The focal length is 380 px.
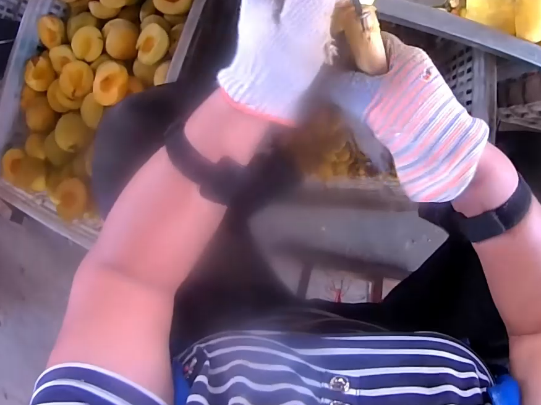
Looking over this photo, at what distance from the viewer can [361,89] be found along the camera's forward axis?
0.238m

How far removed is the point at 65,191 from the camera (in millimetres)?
606

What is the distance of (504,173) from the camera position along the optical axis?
23.7 cm

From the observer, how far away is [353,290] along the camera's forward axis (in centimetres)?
78.6

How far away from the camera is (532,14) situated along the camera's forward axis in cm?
25.5

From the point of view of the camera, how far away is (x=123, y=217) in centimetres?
28.2

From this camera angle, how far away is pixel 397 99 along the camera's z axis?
0.228 metres
